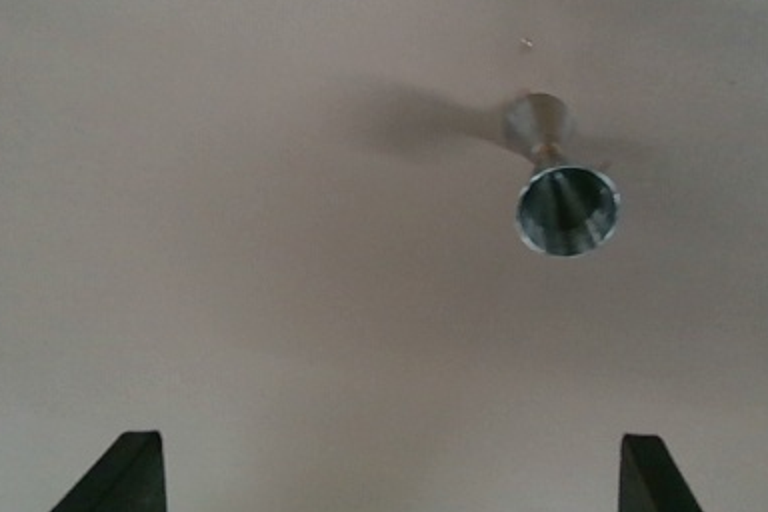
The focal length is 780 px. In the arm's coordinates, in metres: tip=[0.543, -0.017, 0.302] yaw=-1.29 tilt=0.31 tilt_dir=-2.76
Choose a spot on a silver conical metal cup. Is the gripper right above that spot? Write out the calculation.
Silver conical metal cup: at (569, 203)
Spot straight below the gripper: (403, 89)
Error right in the picture ≈ 0.079 m
Error up in the picture ≈ -0.031 m
Picture right, in the arm's axes = (cos(yaw), sin(yaw)) = (cos(-1.29), sin(-1.29)) = (0.277, -0.961)
Picture up, in the arm's axes = (-sin(yaw), cos(yaw)) = (0.961, 0.277)
Move = error right · picture right + error up · picture up = 0.079 · (0.277, -0.961) + (-0.031) · (0.961, 0.277) = (-0.008, -0.085) m
Goal = tip + move = (0.543, -0.017) + (-0.008, -0.085) = (0.535, -0.102) m
Length of the move = √((-0.008)² + (-0.085)²) = 0.085 m
Lined up (within 0.02 m)? 0.085 ≥ 0.02, so no
